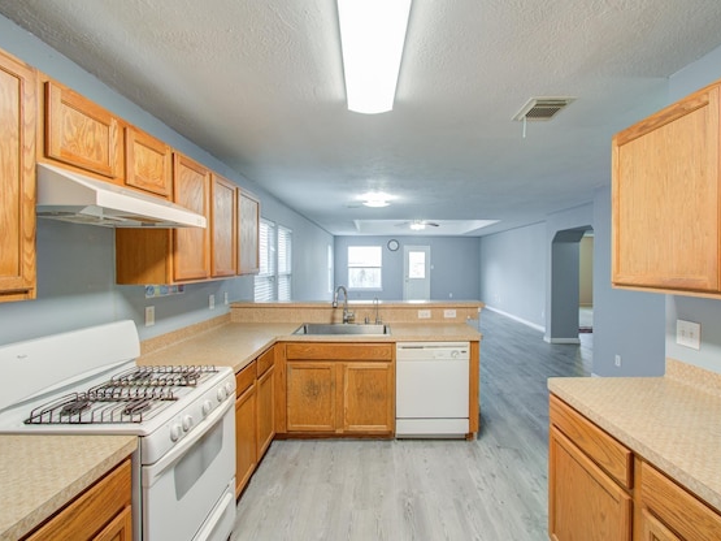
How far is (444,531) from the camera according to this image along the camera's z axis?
1.97 meters

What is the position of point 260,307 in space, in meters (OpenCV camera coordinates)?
(-0.97, 0.36, 3.56)

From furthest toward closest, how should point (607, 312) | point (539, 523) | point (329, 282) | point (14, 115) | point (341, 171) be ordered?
point (329, 282), point (607, 312), point (341, 171), point (539, 523), point (14, 115)

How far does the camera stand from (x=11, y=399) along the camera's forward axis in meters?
1.33

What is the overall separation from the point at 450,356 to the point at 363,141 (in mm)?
1814

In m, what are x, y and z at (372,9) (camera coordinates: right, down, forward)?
(0.04, -0.90, 1.24)

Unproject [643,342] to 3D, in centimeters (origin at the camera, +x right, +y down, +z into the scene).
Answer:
(298, 76, 369)

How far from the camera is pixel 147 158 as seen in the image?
6.08 feet

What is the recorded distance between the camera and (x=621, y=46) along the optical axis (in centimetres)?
153

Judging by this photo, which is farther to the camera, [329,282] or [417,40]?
[329,282]

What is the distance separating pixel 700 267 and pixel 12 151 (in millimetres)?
2371

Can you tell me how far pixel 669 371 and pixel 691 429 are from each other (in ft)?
2.24

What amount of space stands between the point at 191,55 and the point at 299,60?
0.48 meters

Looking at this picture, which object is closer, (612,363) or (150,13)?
(150,13)

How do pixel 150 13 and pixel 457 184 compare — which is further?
pixel 457 184

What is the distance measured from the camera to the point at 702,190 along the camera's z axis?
4.19 ft

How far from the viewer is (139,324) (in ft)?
7.46

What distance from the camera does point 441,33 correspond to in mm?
1458

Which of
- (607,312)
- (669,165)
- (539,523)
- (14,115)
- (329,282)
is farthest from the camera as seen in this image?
(329,282)

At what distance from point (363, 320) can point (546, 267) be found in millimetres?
4924

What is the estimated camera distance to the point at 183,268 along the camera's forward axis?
2142 mm

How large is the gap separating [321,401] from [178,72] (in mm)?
2398

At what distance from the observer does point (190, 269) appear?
222 centimetres
